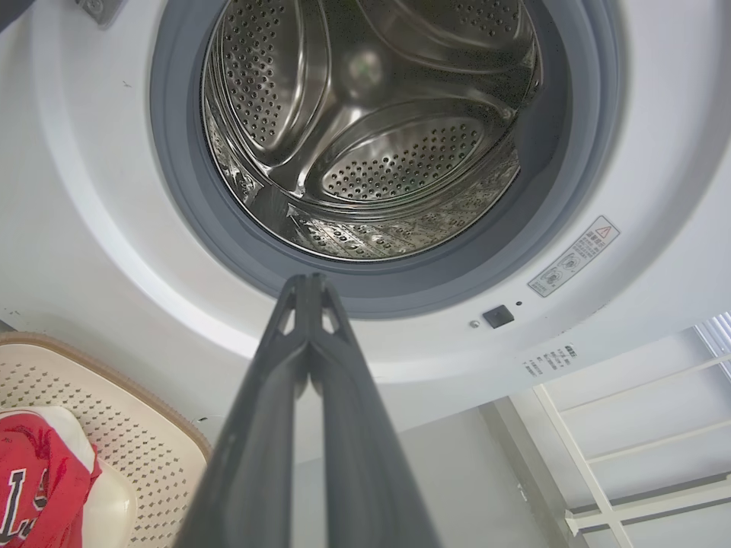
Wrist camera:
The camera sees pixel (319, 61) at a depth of 23.0 inches.
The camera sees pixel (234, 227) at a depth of 14.2 inches.
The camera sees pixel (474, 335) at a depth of 15.8 inches.
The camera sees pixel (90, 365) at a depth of 13.9 inches.
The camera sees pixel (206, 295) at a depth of 14.9 inches.
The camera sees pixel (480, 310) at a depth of 15.1 inches.
